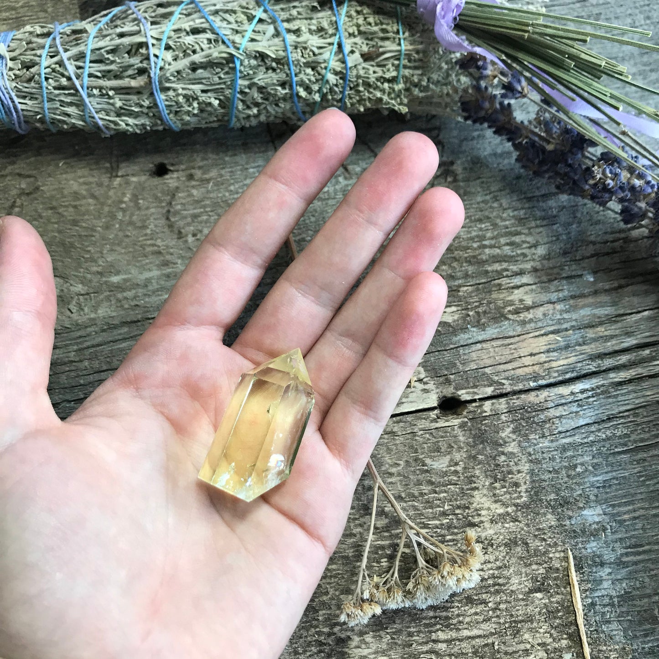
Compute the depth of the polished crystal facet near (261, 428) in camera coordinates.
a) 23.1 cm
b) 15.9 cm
a
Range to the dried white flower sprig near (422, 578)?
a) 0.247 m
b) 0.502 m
a
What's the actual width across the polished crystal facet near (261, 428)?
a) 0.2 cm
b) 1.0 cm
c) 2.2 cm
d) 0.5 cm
c
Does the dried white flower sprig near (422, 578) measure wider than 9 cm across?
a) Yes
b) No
b
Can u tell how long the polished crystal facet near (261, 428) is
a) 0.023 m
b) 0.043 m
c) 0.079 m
b
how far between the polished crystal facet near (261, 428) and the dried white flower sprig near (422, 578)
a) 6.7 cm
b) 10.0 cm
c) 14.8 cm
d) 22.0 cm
a
